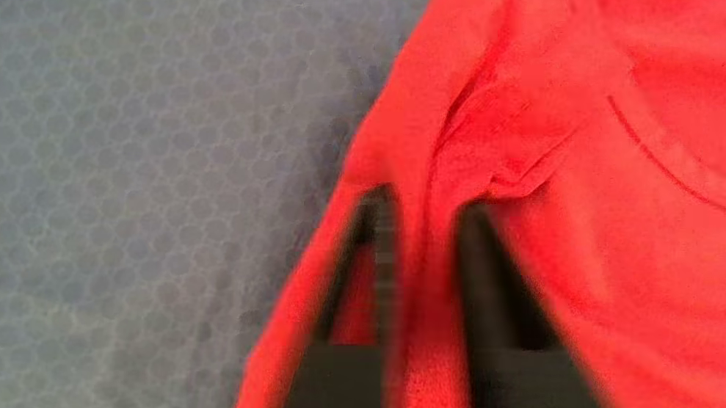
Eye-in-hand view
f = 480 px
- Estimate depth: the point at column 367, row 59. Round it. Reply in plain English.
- 17 centimetres or so.
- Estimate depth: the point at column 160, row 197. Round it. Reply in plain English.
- 16 centimetres or so.
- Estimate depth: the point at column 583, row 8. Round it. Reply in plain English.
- 15 centimetres or so.
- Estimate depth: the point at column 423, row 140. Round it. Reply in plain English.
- 14 centimetres or so.
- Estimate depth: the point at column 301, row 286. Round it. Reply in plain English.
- 14 centimetres or so.
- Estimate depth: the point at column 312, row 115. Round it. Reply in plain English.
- 16 centimetres or so.
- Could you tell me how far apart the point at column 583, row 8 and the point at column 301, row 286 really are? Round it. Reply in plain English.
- Looks like 12 centimetres.
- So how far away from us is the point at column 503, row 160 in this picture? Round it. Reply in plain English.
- Maybe 15 centimetres.
